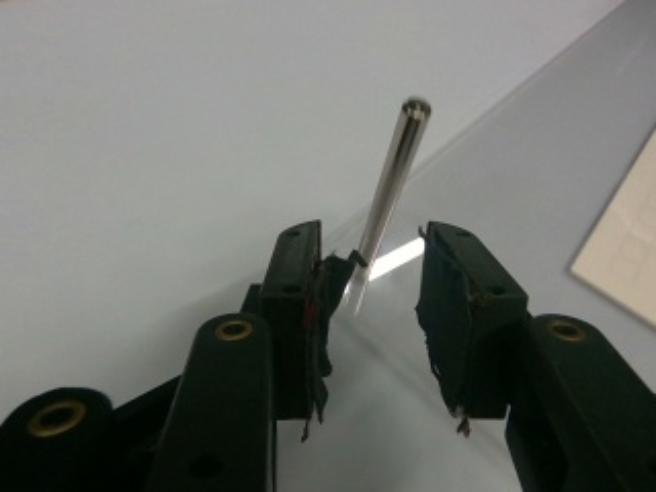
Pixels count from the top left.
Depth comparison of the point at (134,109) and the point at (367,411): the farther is the point at (134,109).
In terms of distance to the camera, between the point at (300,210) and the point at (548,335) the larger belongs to the point at (300,210).
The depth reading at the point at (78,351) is 12.7 cm.
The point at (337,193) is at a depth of 16.6 cm.
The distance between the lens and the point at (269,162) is 17.2 cm.
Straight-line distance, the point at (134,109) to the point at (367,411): 14.9 cm.
